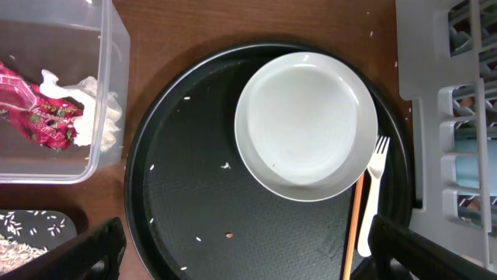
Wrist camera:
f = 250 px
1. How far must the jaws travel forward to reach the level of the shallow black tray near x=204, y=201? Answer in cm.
17.7 centimetres more.
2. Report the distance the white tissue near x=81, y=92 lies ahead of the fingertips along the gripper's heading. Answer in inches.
The white tissue near x=81, y=92 is 7.8 inches ahead.
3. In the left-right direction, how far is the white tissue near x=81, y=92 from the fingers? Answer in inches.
Should be 7.2 inches left.
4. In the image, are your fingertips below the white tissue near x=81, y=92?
Yes.
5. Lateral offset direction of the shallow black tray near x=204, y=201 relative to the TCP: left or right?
Left, no doubt.
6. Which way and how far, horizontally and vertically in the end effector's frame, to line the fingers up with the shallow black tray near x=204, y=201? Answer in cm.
It's 5.5 centimetres left and 13.3 centimetres down in the gripper's frame.
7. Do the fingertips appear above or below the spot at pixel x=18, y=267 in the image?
In the image, the fingertips are above the spot at pixel x=18, y=267.
